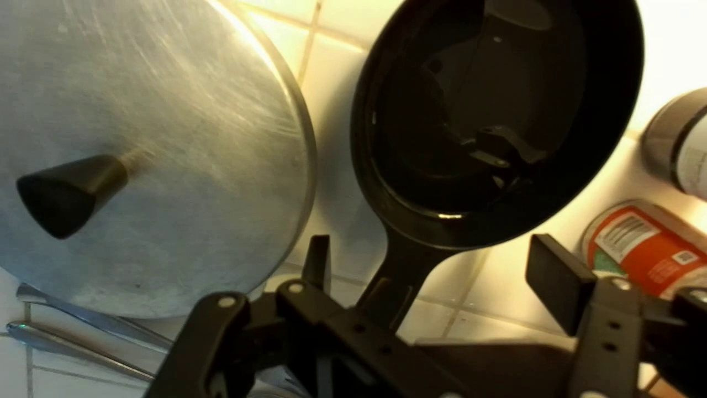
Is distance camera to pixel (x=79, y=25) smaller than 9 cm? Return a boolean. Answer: False
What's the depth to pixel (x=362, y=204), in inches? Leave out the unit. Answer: 7.6
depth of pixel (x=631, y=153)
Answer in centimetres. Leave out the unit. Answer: 18.4
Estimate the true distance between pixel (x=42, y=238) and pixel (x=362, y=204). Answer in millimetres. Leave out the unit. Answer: 137
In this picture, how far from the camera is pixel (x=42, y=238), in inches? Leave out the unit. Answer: 6.7
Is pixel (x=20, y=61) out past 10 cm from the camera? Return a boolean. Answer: True
